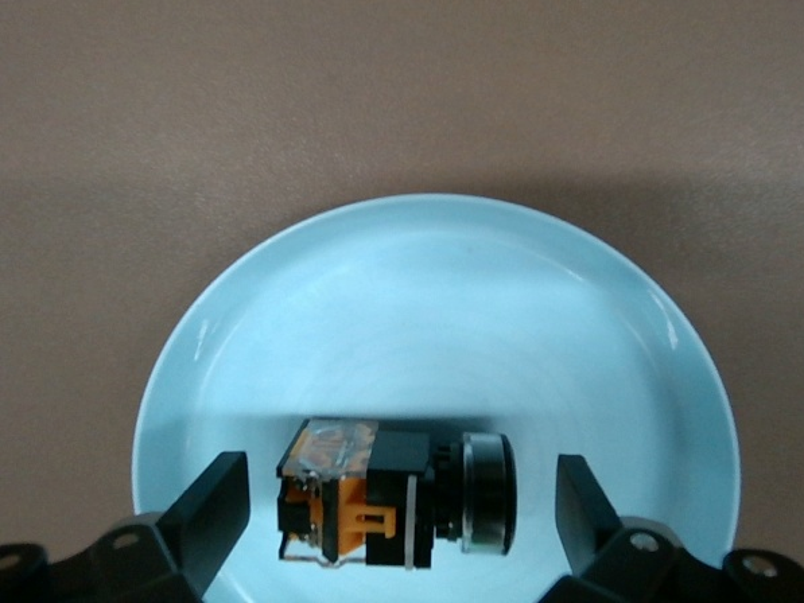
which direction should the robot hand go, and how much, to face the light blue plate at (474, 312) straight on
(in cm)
right 2 cm and up 5 cm
